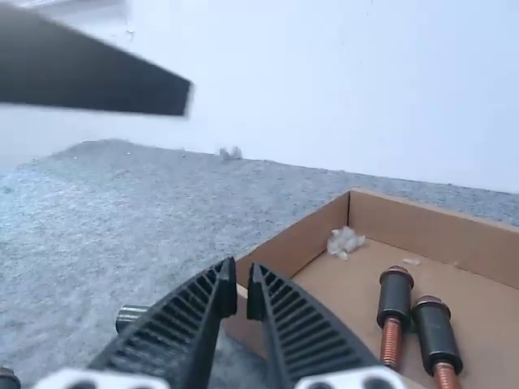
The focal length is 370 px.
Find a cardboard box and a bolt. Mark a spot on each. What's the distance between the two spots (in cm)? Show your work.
Cardboard box: pixel (467, 254), depth ≈ 25.0 cm
Bolt: pixel (393, 318), depth ≈ 20.3 cm
Difference in the image plane ≈ 7.3 cm
Depth difference = 25.0 - 20.3 = 4.7 cm
Distance = √(difference in the image plane² + depth difference²) = √(7.3² + 4.7²) = 8.7 cm
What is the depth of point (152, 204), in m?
0.386
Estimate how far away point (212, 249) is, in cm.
30.0
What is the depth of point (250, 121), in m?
0.477
